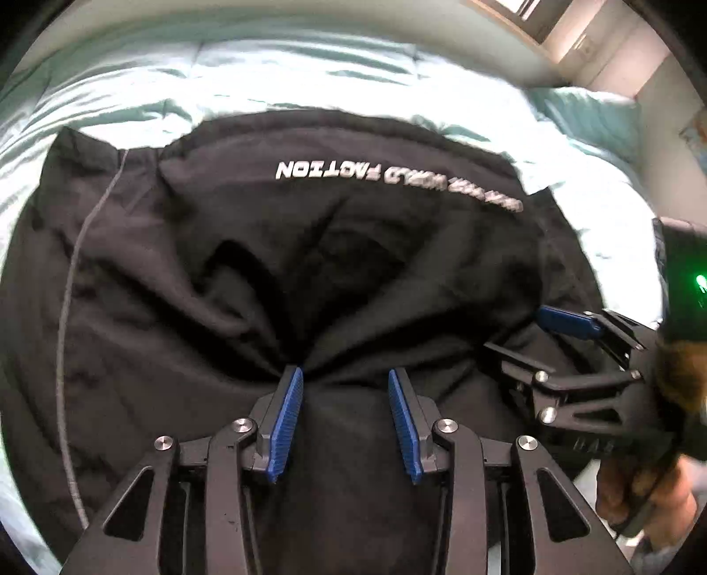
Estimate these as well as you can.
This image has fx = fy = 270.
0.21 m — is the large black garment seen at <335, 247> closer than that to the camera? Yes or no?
Yes.

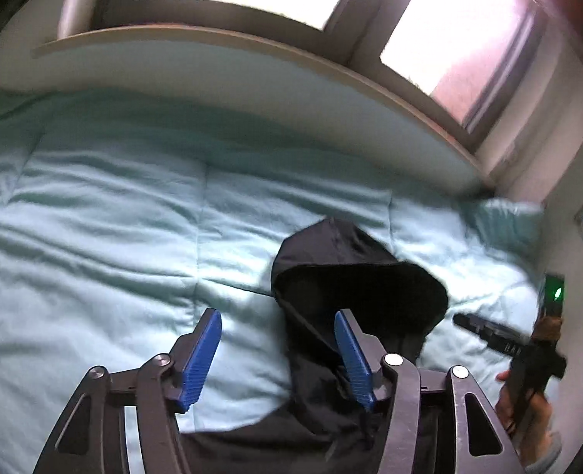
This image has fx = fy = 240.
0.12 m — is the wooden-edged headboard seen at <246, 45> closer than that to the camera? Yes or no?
No.

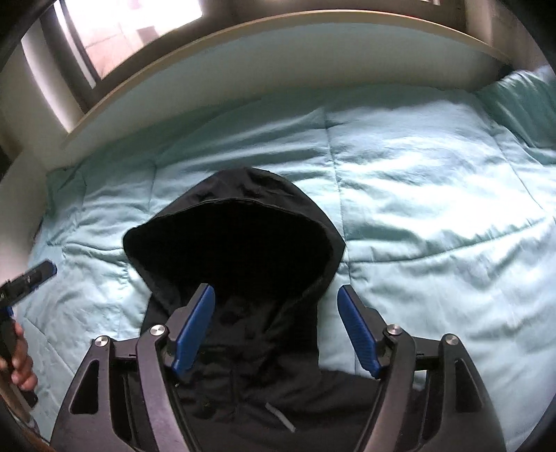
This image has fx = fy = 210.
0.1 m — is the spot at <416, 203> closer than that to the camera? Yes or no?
No.

